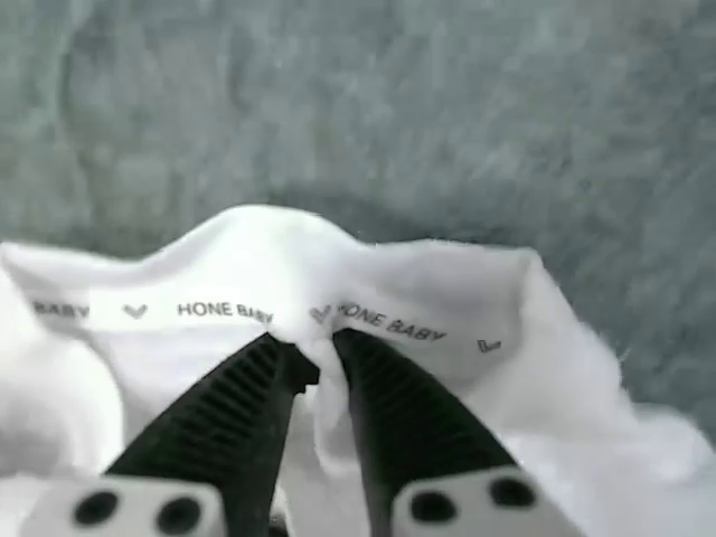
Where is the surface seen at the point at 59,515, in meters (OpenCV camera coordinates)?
(-0.041, 0.035, 0.071)

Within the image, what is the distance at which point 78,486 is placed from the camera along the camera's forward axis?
0.247 ft

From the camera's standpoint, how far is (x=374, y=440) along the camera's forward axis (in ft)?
0.31

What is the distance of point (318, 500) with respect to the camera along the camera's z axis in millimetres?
135

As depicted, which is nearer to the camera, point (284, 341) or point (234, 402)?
point (234, 402)

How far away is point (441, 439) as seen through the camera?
9.0cm

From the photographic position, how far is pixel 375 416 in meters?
0.10

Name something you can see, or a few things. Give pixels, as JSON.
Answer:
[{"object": "white shirt", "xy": [224, 252]}]

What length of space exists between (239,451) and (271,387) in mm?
18

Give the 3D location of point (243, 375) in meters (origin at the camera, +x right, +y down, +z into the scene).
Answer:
(-0.022, 0.024, 0.105)

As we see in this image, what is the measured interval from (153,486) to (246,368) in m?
0.04

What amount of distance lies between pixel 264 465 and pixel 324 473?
47mm

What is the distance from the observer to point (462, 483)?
0.254 ft

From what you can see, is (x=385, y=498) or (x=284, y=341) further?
(x=284, y=341)

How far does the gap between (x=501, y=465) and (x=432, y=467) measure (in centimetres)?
1.1

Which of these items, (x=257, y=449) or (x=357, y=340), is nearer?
(x=257, y=449)

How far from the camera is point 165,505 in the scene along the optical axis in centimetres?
7.2

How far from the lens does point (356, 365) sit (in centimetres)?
11.4
